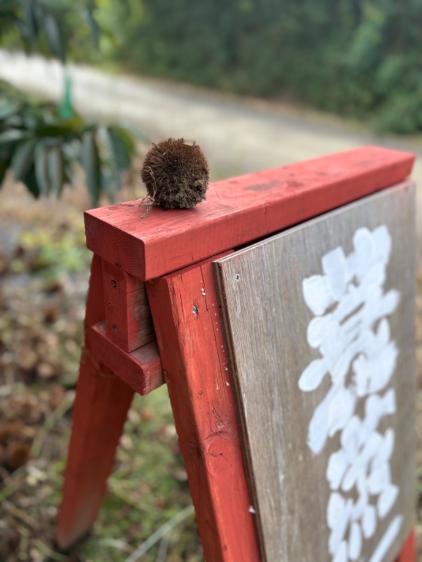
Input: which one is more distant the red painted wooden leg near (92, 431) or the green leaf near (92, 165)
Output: the green leaf
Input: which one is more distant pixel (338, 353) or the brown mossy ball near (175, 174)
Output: pixel (338, 353)
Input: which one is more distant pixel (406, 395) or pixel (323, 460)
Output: pixel (406, 395)
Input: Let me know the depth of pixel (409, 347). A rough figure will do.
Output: 972 millimetres
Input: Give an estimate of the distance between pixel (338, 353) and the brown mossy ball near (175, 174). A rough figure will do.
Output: 317 millimetres
